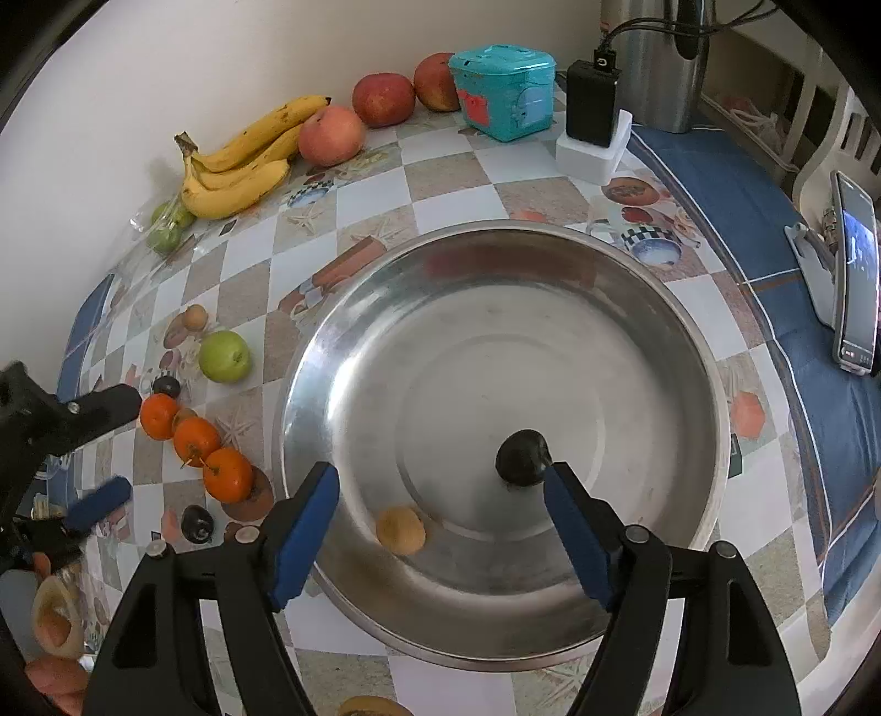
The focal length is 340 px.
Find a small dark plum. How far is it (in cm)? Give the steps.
Location: (521, 459)
Opposite edges: (497, 472), (548, 447)
Apparent size = √((548 − 497)² + (472 − 447)²) = 57 px
Real size ≈ 2.7 cm
Depth = focal length × real size ÷ apparent size = 340 × 2.7 ÷ 57 = 16.1 cm
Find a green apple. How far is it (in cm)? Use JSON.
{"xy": [224, 357], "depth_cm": 20.0}
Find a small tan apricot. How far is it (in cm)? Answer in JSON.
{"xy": [401, 530], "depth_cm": 14.8}
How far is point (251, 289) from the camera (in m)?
0.256
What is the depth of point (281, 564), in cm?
6.3
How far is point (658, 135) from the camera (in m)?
0.235
